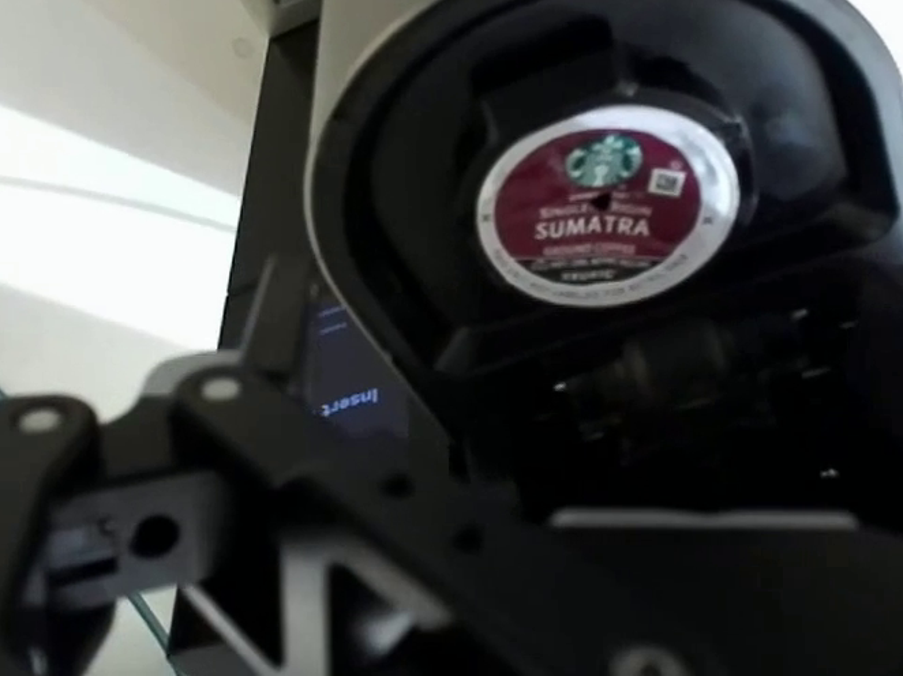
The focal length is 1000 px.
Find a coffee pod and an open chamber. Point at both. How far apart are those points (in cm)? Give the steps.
Coffee pod: at (606, 220), depth ≈ 20.0 cm
Open chamber: at (786, 105), depth ≈ 19.4 cm
Offset in the image plane ≈ 4.0 cm
Depth offset = 20.0 - 19.4 = 0.6 cm
Straight-line distance = √(offset in the image plane² + depth offset²) = √(4.0² + 0.6²) = 4.0 cm
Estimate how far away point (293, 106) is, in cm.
41.1
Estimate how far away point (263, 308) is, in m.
0.136
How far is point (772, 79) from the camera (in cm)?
19.0
